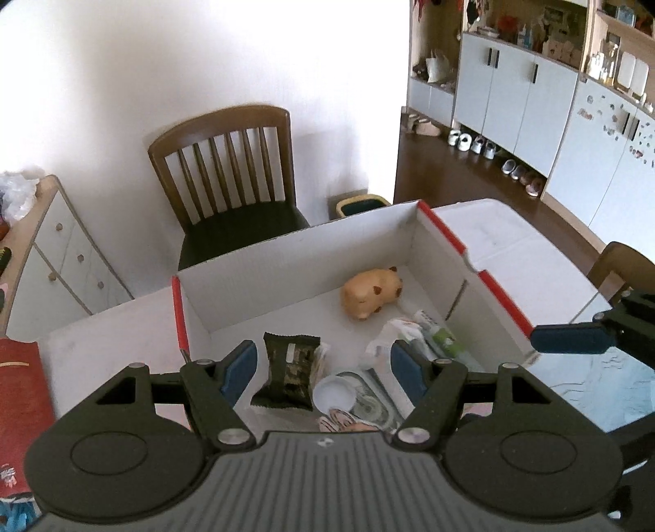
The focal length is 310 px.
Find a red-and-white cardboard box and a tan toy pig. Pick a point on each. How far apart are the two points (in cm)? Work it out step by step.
Red-and-white cardboard box: pixel (442, 228), depth ≈ 30.1 cm
Tan toy pig: pixel (371, 294), depth ≈ 32.4 cm
Gap across the image ≈ 10.0 cm
Depth gap = 32.4 − 30.1 = 2.3 cm
Distance = √(gap across the image² + depth gap²) = √(10.0² + 2.3²) = 10.3 cm
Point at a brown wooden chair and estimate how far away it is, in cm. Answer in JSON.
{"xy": [229, 179], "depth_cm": 98.1}
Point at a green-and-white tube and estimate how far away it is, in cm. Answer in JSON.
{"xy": [439, 334], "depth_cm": 31.4}
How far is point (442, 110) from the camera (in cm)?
222.6
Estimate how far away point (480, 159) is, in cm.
207.8
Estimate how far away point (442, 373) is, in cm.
9.0
